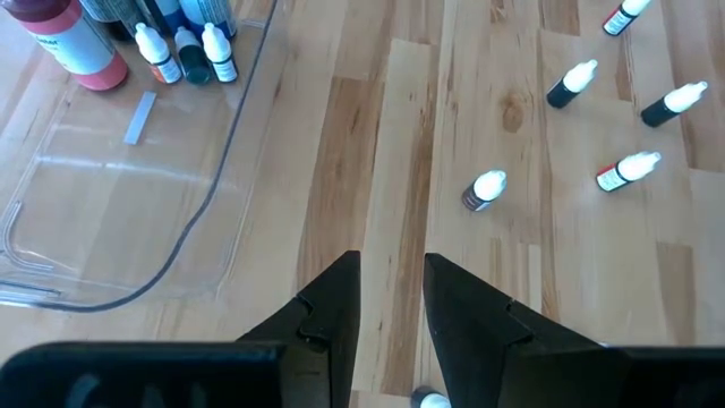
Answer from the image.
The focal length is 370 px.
Am I to the right of the larger red bottle, meaning I should slide left? Answer: Yes
What vertical jog, in the gripper's frame, puts the fingertips in line with the larger red bottle, in cm? Answer: Up by 8.6 centimeters
